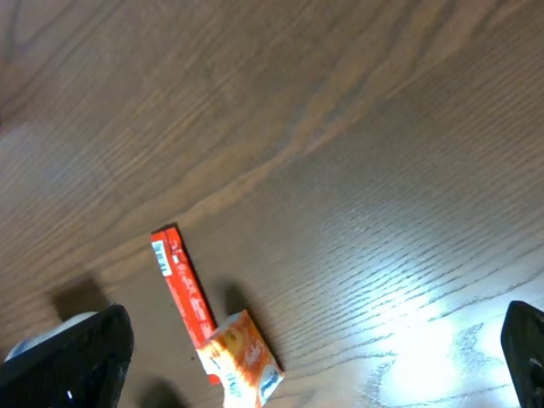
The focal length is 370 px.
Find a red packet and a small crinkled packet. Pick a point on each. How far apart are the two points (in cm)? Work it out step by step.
Red packet: pixel (176, 266), depth: about 33.7 cm
Small crinkled packet: pixel (237, 357), depth: about 29.6 cm
Offset across the image: about 9.2 cm
Depth offset = 33.7 - 29.6 = 4.1 cm
Distance = sqrt(offset across the image^2 + depth offset^2) = sqrt(9.2^2 + 4.1^2) = 10.1 cm
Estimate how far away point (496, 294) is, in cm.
27.0
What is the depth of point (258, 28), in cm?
27.6
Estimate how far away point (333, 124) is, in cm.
27.6
